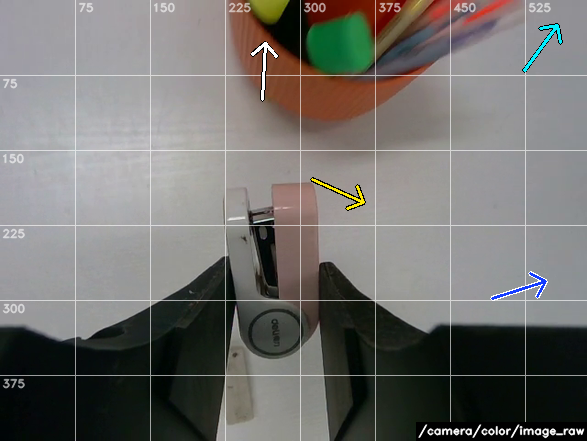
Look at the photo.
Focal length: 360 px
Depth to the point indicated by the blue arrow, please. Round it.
33 centimetres.
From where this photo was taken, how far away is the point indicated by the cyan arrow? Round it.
35 centimetres.
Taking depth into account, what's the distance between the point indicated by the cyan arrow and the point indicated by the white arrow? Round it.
33 centimetres.
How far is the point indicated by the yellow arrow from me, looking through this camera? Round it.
30 centimetres.
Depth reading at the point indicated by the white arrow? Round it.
20 centimetres.
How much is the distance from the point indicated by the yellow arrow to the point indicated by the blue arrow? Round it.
19 centimetres.
